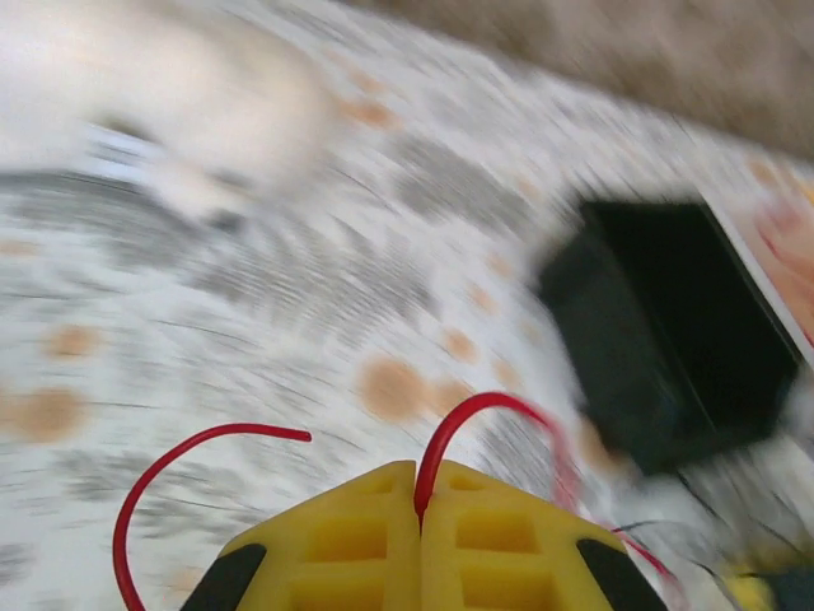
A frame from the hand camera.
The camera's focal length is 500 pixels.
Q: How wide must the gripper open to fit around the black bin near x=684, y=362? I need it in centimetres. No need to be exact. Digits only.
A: 13
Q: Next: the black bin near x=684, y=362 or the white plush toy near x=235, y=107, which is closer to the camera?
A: white plush toy
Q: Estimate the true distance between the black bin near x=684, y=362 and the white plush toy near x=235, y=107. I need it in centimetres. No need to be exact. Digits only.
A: 35
